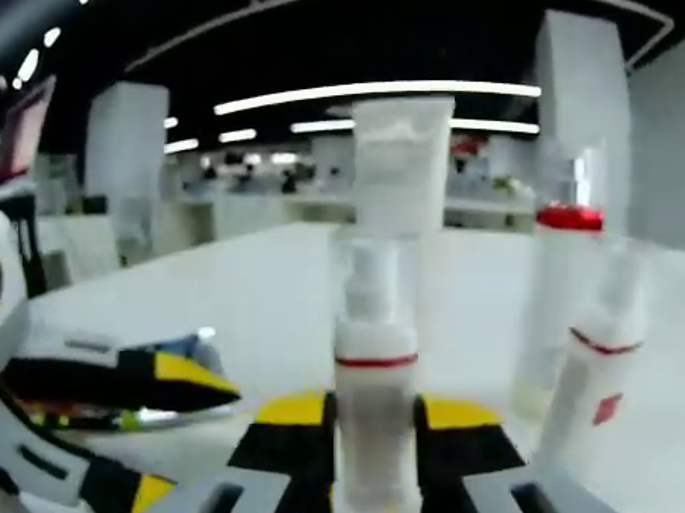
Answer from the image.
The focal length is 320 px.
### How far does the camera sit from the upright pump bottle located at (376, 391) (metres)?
0.105 metres

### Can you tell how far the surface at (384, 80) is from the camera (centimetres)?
407.9 centimetres

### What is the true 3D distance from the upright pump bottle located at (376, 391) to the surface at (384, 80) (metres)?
4.755 metres

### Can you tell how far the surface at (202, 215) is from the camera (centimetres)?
316.0 centimetres

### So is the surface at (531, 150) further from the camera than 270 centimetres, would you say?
yes

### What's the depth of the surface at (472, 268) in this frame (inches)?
20.6 inches

